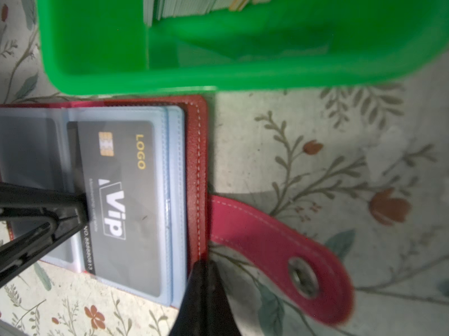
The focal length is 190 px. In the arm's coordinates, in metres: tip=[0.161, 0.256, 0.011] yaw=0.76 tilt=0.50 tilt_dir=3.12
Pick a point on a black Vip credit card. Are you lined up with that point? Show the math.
Black Vip credit card: at (121, 189)
Going straight down, the gripper lands at: (206, 267)
Offset right in the image ≈ -0.041 m
Offset up in the image ≈ 0.038 m
Image right, in the arm's axes = (cos(yaw), sin(yaw)) = (cos(0.76), sin(0.76)) = (0.725, 0.689)
Image up, in the arm's axes = (-sin(yaw), cos(yaw)) = (-0.689, 0.725)
Move = offset right × image right + offset up × image up = -0.041 × (0.725, 0.689) + 0.038 × (-0.689, 0.725) = (-0.056, -0.001) m
Target = tip + move = (0.161, 0.256) + (-0.056, -0.001) = (0.105, 0.255) m
Length of the move = √((-0.056)² + (-0.001)²) = 0.056 m
Lined up (within 0.02 m)? 0.056 ≥ 0.02, so no
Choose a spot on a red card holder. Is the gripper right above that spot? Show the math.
Red card holder: at (196, 174)
Going straight down, the gripper lands at: (206, 267)
Offset right in the image ≈ -0.001 m
Offset up in the image ≈ 0.047 m
Image right, in the arm's axes = (cos(yaw), sin(yaw)) = (cos(0.76), sin(0.76)) = (0.725, 0.689)
Image up, in the arm's axes = (-sin(yaw), cos(yaw)) = (-0.689, 0.725)
Move = offset right × image right + offset up × image up = -0.001 × (0.725, 0.689) + 0.047 × (-0.689, 0.725) = (-0.033, 0.033) m
Target = tip + move = (0.161, 0.256) + (-0.033, 0.033) = (0.128, 0.289) m
Length of the move = √((-0.033)² + 0.033²) = 0.047 m
Lined up (within 0.02 m)? 0.047 ≥ 0.02, so no
